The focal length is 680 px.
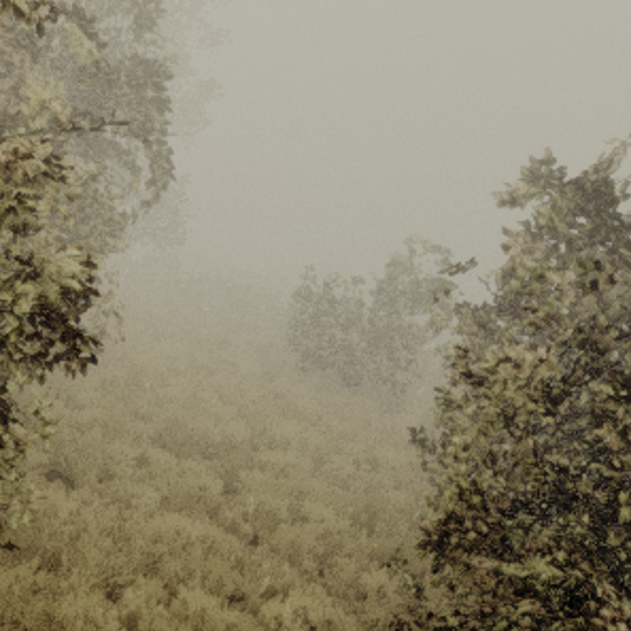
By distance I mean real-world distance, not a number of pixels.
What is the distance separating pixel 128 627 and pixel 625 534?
12.8 ft

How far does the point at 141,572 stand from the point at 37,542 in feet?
4.18

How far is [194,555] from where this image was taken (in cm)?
643

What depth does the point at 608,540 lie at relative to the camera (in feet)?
14.2

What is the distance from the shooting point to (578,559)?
5013 mm

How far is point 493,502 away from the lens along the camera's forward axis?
444cm

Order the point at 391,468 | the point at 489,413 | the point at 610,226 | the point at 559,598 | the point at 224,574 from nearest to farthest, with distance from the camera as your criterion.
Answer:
1. the point at 489,413
2. the point at 559,598
3. the point at 224,574
4. the point at 610,226
5. the point at 391,468

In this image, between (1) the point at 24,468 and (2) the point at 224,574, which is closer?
(2) the point at 224,574

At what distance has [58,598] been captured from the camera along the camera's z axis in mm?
5339

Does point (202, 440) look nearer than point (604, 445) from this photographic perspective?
No

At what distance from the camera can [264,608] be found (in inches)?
237

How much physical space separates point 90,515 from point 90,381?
4.37 metres

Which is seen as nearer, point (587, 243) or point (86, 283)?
point (86, 283)

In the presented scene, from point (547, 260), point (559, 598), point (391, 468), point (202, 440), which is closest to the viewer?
point (559, 598)

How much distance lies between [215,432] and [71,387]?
2.69m

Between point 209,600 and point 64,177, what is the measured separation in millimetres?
3726

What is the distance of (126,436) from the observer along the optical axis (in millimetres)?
9255

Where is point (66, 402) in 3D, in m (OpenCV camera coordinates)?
(-4.21, 1.48, 10.85)

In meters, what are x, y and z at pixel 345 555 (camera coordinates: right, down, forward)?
(0.35, 3.16, 8.84)

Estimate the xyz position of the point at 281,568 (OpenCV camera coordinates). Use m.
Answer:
(-0.39, 2.72, 7.12)

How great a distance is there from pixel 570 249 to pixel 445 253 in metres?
11.0

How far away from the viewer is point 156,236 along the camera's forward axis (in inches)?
1094

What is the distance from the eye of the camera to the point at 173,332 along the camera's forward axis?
18.9 meters
